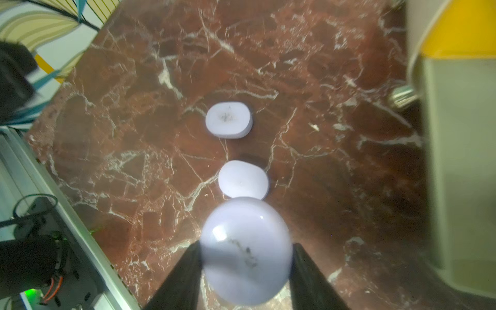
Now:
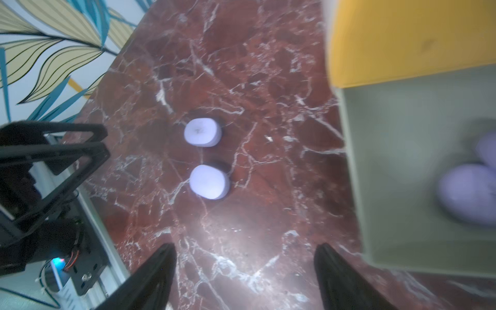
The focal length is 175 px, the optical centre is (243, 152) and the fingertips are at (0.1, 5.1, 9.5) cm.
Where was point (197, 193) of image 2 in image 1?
[227, 195]
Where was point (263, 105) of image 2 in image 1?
[303, 87]
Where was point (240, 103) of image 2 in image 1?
[273, 85]
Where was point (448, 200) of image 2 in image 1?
out of view
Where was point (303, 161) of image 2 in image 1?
[361, 154]
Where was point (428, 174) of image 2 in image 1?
out of view
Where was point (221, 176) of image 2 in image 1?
[261, 174]
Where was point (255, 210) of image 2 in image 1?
[305, 214]
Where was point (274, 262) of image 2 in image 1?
[336, 277]
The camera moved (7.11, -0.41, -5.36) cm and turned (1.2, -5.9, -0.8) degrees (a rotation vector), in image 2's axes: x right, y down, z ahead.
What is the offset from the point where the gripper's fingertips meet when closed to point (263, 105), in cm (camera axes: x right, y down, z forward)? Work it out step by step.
Match in image 1: (303, 87)
Lens distortion: small
With the camera's turn undone = (303, 87) rotated by (-1.2, 5.9, 0.8) degrees = (324, 89)
Shift in x = 324 − 263 = 61 px
Pixels from centre = 324 − 243 = 81 px
Depth = (focal length × move right − pixels from centre × move ahead) / shift = (175 × 7.11 − 81 × (-5.36)) / 61 = (1244.25 − (-434.16)) / 61 = 1678.41 / 61 = 27.5 cm
Right of the camera ≈ 3.1 cm
Down from the camera ≈ -6.9 cm
From the fingertips = (right, down, depth) − fingertips = (3.1, -6.9, 27.5) − (0.1, 5.1, 9.5) = (3.0, -12.0, 18.0) cm
Between the fingers? no
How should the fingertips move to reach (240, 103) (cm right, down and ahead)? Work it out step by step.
Match in image 1: (273, 85)
Lens distortion: small
With the camera's turn undone = (273, 85) rotated by (-1.2, 5.9, 0.8) degrees = (293, 88)
Shift in x = 293 − 240 = 53 px
Pixels from centre = 293 − 243 = 50 px
Depth = (focal length × move right − pixels from centre × move ahead) / shift = (175 × 7.11 − 50 × (-5.36)) / 53 = (1244.25 − (-268)) / 53 = 1512.25 / 53 = 28.5 cm
Right of the camera ≈ -0.4 cm
Down from the camera ≈ -7.5 cm
From the fingertips = (right, down, depth) − fingertips = (-0.4, -7.5, 28.5) − (0.1, 5.1, 9.5) = (-0.5, -12.6, 19.0) cm
Between the fingers? no
